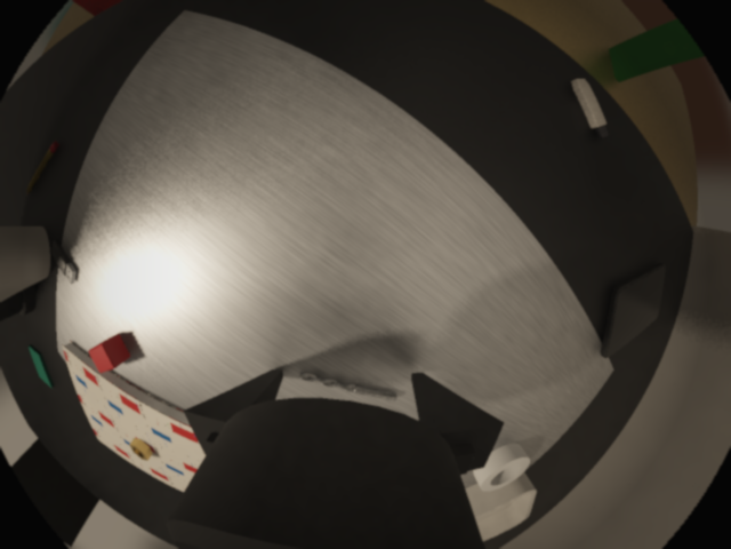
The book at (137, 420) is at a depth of 0.118 m.
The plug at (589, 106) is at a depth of 0.098 m.
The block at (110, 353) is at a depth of 0.099 m.
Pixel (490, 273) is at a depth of 0.124 m.
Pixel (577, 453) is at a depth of 0.195 m.
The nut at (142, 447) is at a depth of 0.117 m.
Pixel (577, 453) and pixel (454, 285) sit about 0.357 m from each other.
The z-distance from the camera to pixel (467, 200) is 0.115 m.
